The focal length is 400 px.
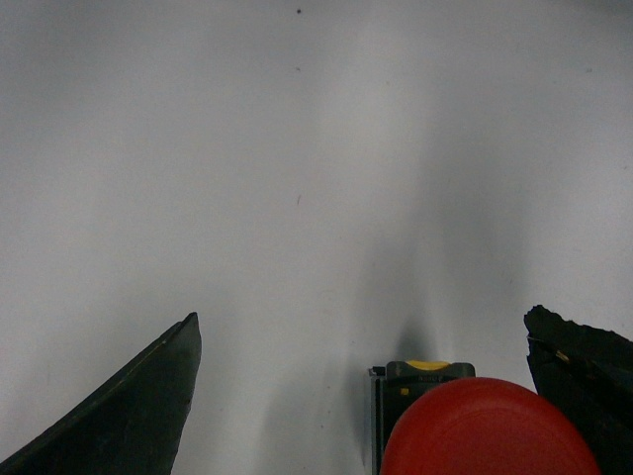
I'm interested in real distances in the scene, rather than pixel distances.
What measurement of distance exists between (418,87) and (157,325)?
0.444ft

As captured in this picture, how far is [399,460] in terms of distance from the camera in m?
0.062

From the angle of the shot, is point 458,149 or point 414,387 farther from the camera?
point 458,149

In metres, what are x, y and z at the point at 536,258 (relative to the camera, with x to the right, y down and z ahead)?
(0.077, 0.004, 0.144)

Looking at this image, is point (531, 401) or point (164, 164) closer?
point (531, 401)

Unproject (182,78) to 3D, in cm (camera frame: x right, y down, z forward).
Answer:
(-5.9, -7.0, 16.5)

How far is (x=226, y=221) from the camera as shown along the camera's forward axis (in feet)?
0.476

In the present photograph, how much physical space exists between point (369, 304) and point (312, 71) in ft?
0.331

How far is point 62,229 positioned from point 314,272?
0.091 metres

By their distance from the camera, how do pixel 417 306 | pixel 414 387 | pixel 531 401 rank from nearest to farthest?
pixel 531 401, pixel 414 387, pixel 417 306

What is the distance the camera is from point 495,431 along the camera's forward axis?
0.065 m

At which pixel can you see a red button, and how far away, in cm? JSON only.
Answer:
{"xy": [490, 430], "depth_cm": 6.5}

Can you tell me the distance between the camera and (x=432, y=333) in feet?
0.438

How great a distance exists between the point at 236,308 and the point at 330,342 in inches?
1.32

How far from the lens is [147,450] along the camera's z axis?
79 mm

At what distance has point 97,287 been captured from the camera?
13.6 centimetres

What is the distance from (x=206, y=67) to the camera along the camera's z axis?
0.549 ft

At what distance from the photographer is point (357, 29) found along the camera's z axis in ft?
0.572
